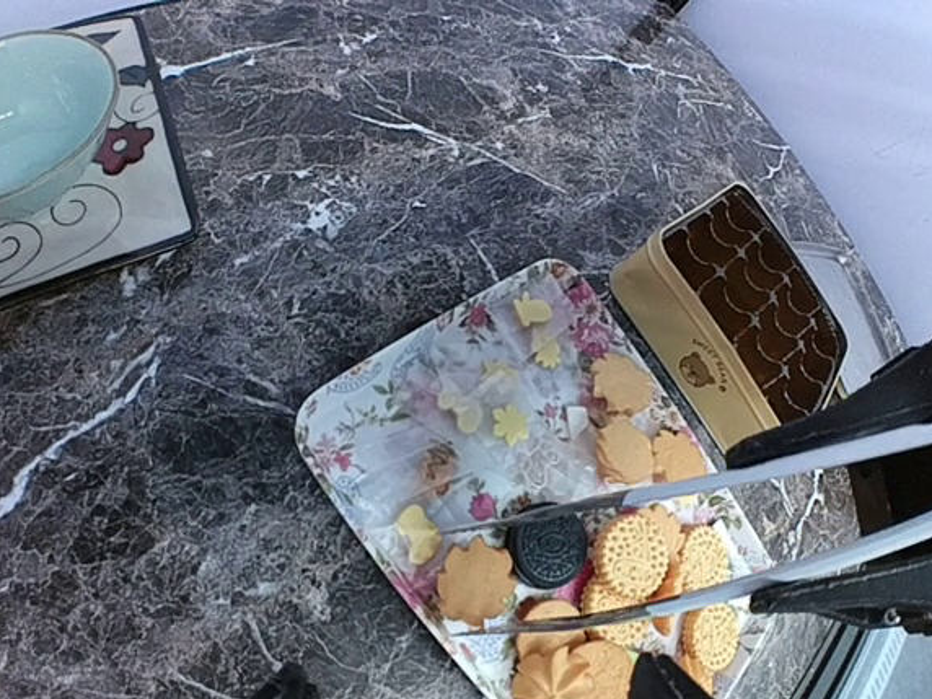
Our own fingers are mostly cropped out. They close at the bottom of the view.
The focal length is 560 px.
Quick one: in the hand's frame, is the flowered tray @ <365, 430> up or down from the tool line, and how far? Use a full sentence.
In the tool frame, the vertical correction needed to align with the flowered tray @ <365, 430> is 40 mm down.

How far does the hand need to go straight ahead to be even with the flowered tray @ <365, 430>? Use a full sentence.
Along where the gripper points, the separation between its tips and the flowered tray @ <365, 430> is 179 mm.

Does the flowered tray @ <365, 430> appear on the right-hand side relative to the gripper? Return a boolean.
false

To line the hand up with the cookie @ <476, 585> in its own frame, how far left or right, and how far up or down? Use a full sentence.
Aligning the claw with the cookie @ <476, 585> in the tool frame takes 2 mm right and 102 mm down.

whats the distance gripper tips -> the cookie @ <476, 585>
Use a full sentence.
The gap from the gripper tips to the cookie @ <476, 585> is around 170 mm.

